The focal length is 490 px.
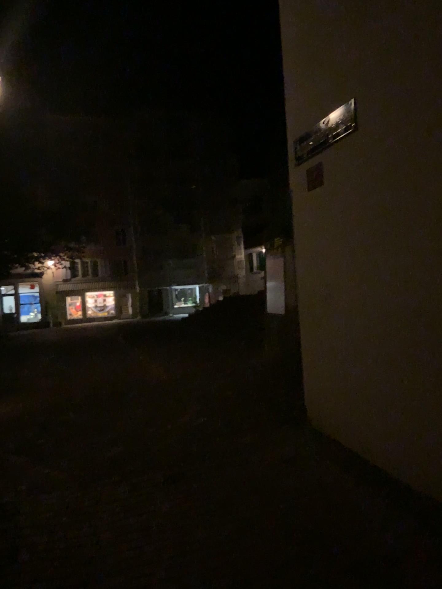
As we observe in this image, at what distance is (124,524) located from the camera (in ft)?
10.1

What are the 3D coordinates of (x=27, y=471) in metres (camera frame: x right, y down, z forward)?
(-1.56, 1.49, 3.99)

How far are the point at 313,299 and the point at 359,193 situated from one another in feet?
3.26

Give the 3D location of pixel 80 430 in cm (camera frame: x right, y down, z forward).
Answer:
(-141, 144, 497)

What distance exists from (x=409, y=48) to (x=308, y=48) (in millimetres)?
1256

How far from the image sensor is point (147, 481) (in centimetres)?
369

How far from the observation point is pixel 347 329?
3479mm

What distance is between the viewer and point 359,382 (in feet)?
11.1

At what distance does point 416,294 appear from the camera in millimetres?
2777

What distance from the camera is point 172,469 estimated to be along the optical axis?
386cm

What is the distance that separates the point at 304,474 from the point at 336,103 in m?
2.63

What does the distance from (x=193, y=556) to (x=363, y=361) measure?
1602mm

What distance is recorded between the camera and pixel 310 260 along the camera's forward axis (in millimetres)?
3895

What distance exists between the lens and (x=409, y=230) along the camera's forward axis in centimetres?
279

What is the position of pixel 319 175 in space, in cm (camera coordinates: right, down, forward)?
(75, -85, 370)

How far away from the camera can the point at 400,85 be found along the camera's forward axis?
9.04 feet

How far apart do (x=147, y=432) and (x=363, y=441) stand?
225cm
